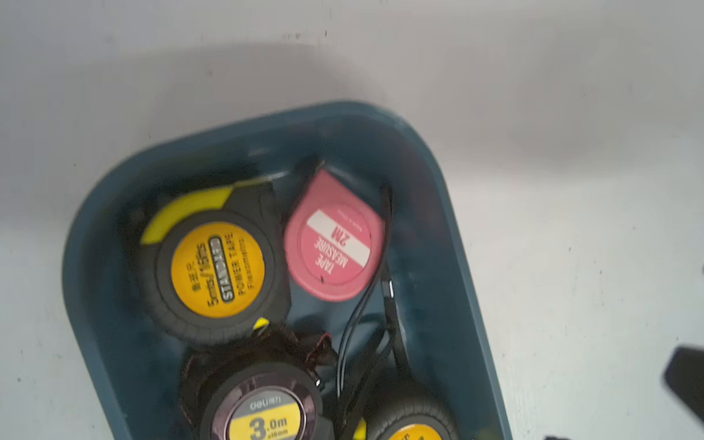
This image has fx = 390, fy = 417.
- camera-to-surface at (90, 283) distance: 0.149 m
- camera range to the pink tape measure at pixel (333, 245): 0.217 m
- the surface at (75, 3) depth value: 0.195 m
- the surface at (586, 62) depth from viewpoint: 0.334 m
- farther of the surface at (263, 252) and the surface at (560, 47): The surface at (560, 47)
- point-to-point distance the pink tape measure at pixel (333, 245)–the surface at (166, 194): 0.092 m
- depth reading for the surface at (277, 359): 0.195 m
